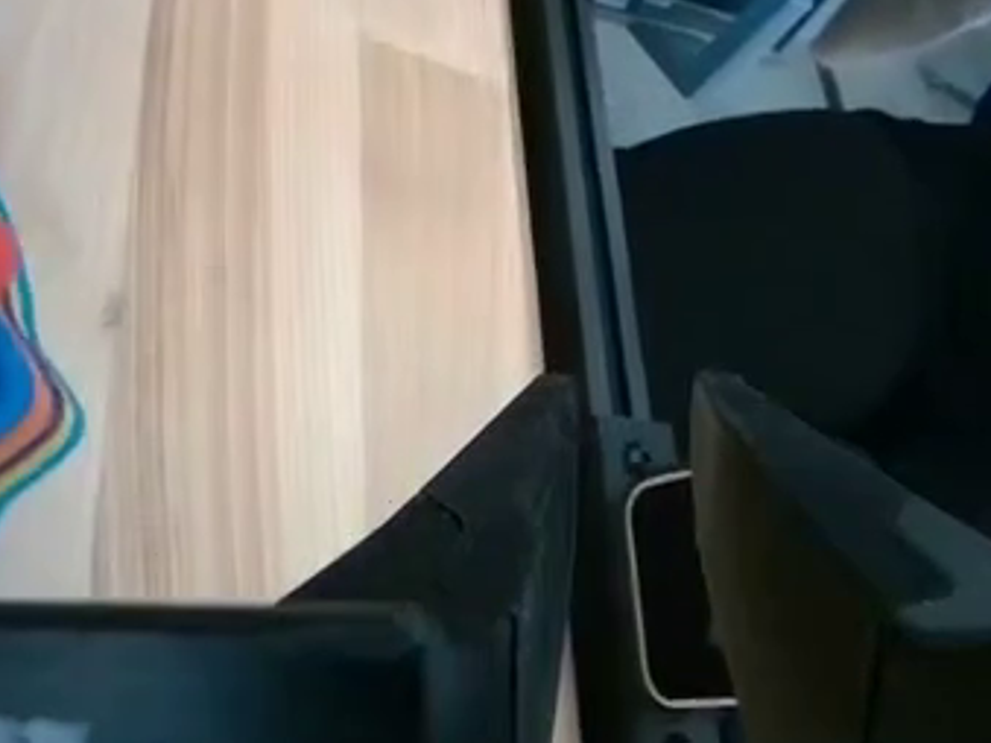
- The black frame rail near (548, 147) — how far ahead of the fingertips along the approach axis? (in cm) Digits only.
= 15.0
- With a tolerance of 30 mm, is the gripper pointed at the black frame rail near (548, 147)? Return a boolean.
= True
